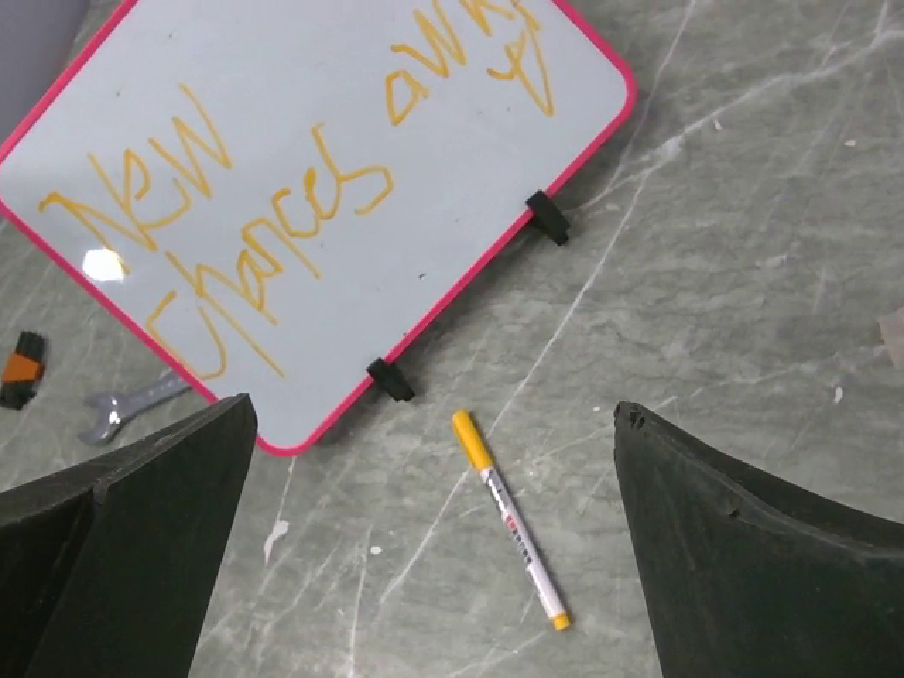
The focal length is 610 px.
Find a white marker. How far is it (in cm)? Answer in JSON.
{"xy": [465, 427], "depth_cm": 39.5}
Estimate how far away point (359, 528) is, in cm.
41.5
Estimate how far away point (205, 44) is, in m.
0.387
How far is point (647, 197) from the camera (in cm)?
40.3
